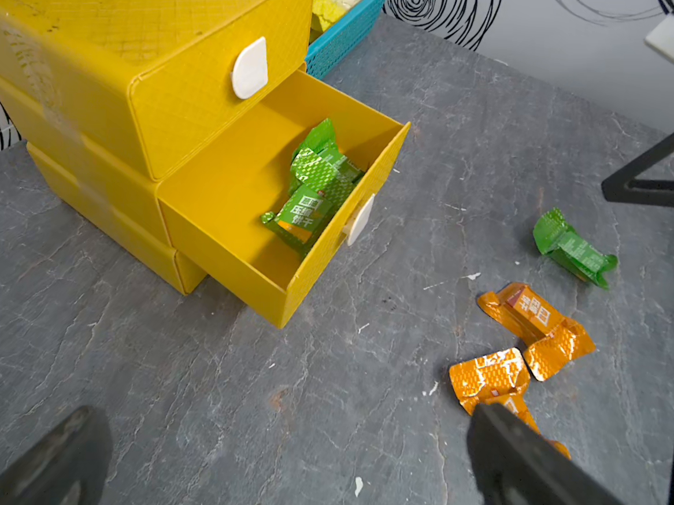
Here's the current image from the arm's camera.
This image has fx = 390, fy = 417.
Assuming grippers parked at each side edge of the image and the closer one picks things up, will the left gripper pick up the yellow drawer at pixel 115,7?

Yes.

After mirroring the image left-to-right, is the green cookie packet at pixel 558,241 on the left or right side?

Left.

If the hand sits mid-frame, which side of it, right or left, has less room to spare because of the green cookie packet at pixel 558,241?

Right.

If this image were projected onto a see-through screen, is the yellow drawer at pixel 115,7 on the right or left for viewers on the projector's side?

Left.

